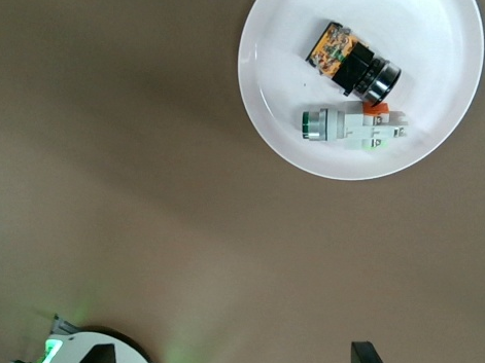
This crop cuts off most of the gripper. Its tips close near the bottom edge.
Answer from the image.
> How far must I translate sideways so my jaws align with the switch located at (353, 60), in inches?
3.2 in right
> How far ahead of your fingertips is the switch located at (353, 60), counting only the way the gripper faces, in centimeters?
14.4 cm
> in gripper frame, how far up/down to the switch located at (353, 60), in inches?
5.9 in up
